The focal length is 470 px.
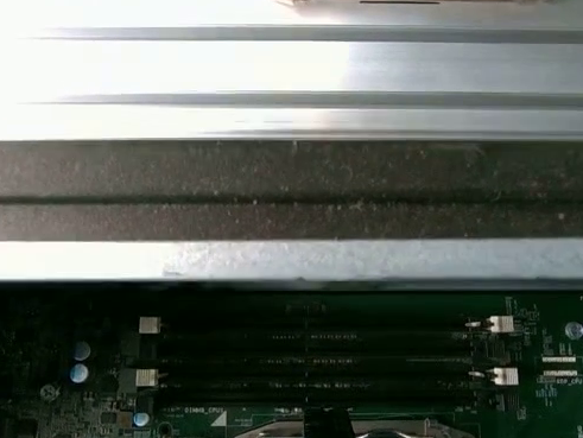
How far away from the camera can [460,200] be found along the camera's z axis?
0.06m

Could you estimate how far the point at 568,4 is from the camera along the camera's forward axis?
0.856ft

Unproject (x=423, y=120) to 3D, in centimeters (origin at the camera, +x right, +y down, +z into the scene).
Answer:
(6.8, -5.1, 24.5)

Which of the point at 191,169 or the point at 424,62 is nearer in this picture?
the point at 191,169

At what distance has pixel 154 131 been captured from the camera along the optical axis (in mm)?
243

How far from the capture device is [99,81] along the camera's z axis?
0.814ft

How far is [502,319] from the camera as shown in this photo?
187mm

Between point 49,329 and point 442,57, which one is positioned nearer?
point 49,329

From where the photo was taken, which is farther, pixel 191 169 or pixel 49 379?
pixel 49 379

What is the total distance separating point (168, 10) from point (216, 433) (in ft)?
0.71

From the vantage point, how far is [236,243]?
61 mm

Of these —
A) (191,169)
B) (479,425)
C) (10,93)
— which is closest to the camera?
(191,169)

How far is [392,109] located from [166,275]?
208 mm

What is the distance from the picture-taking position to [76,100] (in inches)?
9.66

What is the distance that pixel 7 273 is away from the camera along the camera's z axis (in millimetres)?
60

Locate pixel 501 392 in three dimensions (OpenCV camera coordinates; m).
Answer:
(0.088, 0.073, 0.193)

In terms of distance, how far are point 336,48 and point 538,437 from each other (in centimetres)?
21.0

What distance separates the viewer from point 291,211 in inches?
2.42

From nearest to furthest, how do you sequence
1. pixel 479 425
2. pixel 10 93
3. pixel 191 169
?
pixel 191 169 → pixel 479 425 → pixel 10 93

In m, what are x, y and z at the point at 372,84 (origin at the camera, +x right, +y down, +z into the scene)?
(0.042, -0.070, 0.249)

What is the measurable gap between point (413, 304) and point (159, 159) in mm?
167

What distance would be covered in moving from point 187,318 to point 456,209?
16.2cm

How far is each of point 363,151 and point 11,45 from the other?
0.26m
